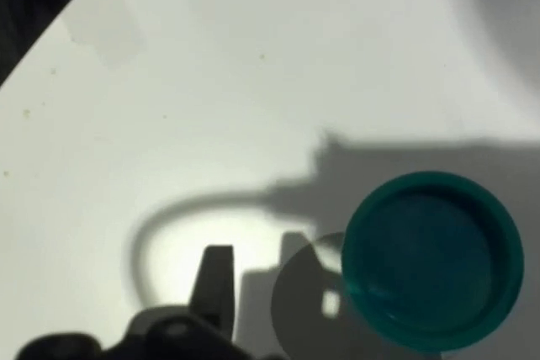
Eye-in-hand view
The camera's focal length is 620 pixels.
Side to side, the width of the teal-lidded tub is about 0.052 m.
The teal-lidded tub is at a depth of 0.182 m.
